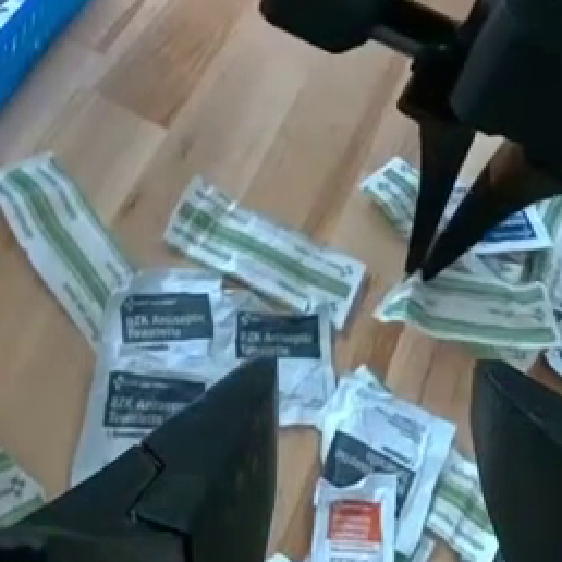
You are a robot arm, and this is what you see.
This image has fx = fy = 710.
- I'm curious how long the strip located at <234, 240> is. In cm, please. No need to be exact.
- 8 cm.
